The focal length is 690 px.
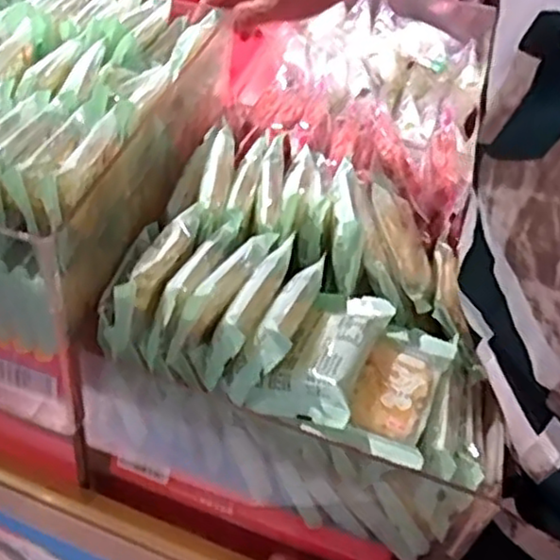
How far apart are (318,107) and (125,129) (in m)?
0.186

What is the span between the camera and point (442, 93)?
0.760 metres

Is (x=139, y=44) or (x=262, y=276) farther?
(x=139, y=44)

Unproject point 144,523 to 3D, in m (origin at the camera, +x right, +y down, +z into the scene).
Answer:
(-0.103, 0.181, 0.515)

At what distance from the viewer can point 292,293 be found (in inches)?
15.53

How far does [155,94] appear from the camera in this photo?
1.410 ft

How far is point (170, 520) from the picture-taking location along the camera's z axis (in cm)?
50.9

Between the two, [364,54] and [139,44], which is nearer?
[139,44]

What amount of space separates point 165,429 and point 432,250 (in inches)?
8.93

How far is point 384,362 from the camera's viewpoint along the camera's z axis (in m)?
0.412

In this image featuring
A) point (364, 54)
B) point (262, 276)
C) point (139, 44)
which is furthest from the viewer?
point (364, 54)

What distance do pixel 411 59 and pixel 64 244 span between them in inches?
20.89

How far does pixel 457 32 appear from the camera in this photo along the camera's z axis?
86.0cm

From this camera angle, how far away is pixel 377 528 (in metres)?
0.443

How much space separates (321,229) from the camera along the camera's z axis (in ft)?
1.436

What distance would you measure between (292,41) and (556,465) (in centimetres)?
45.2

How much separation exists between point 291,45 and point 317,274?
34.5 cm

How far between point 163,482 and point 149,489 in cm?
1.5

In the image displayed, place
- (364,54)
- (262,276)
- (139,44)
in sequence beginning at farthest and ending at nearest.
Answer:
(364,54)
(139,44)
(262,276)

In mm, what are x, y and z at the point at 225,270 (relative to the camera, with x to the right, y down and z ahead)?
(-33, -6, 394)

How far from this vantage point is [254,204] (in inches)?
17.47

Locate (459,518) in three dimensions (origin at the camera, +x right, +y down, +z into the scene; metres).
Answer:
(0.096, 0.130, 0.403)
